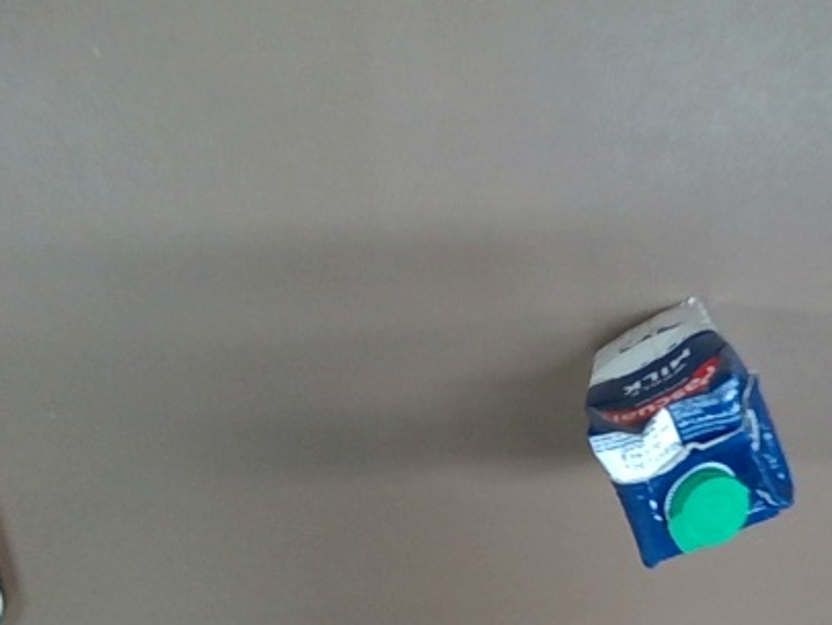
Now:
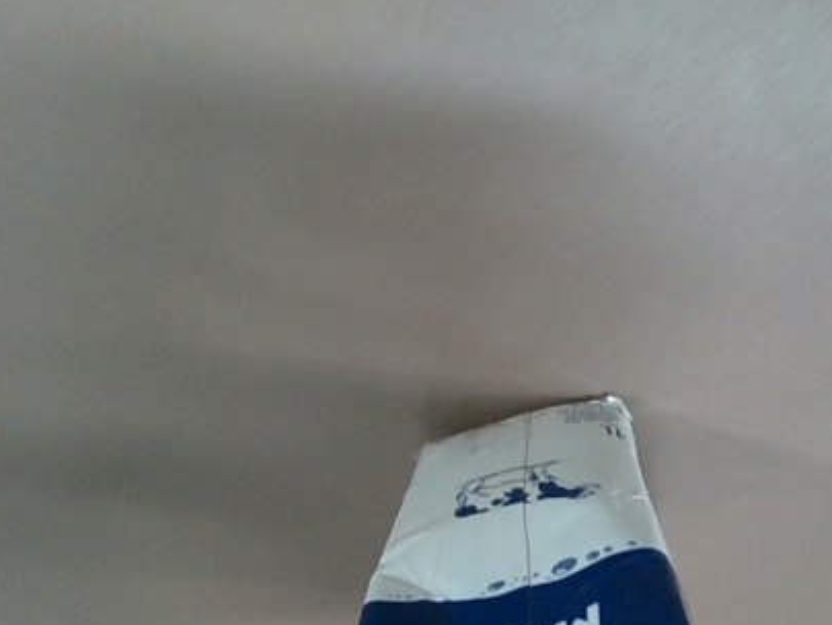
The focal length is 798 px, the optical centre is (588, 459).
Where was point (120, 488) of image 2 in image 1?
[433, 428]
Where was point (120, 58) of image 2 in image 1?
[416, 204]
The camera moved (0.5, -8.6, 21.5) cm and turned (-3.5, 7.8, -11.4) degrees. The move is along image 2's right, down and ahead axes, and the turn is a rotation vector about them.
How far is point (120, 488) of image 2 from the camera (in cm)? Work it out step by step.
In image 1: (433, 428)
Lens distortion: small
Without the rotation = (433, 428) rotated by (3.5, -7.8, 11.4) degrees = (331, 335)
Disparity in x = 331 − 120 = 211 px
Pixels from centre = 331 − 588 = -257 px
Depth = (focal length × move right − pixels from centre × move ahead) / disparity = (798 × 0.5 − (-257) × 21.5) / 211 = (399 − (-5525.5)) / 211 = 5924.5 / 211 = 28.1 cm
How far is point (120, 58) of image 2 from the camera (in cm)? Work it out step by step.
In image 1: (416, 204)
Lens distortion: small
Without the rotation = (416, 204) rotated by (3.5, -7.8, 11.4) degrees = (356, 97)
Disparity in x = 356 − 120 = 236 px
Pixels from centre = 356 − 588 = -232 px
Depth = (focal length × move right − pixels from centre × move ahead) / disparity = (798 × 0.5 − (-232) × 21.5) / 236 = (399 − (-4988)) / 236 = 5387 / 236 = 22.8 cm
